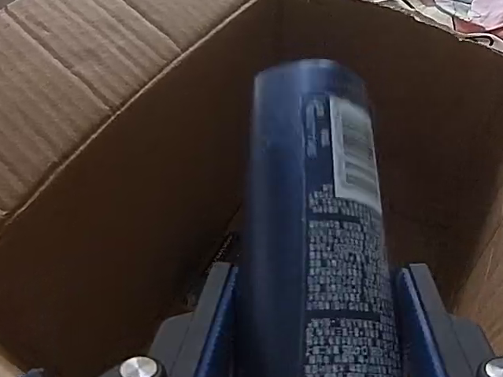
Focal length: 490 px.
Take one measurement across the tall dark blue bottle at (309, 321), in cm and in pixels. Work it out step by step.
Physical size: about 3.5 cm
Endpoints: (234, 323), (395, 320)
Size in pixels = sqrt((395 - 234)^2 + (323 - 320)^2) = 161 px
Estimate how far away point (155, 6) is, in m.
0.222
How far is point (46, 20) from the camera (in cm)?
18.8
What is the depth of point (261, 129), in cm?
12.5
